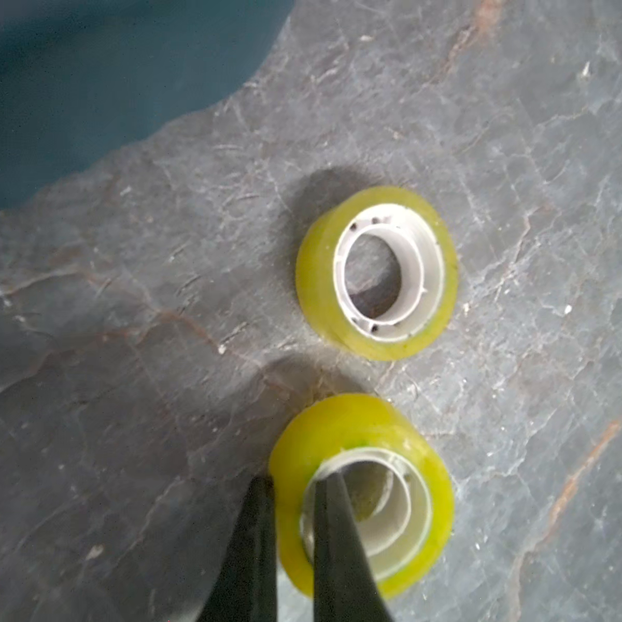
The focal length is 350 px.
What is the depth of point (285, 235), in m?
0.105
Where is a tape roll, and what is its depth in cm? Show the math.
Pixel: (387, 212)
Edges: (334, 208), (424, 347)
Apparent size = √((424 − 334)² + (347 − 208)²) = 166 px
Physical size ≈ 4.5 cm
Distance from the camera = focal length × physical size ÷ apparent size = 350 × 4.5 ÷ 166 = 9.5 cm
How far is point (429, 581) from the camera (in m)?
0.121
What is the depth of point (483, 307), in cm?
12.9
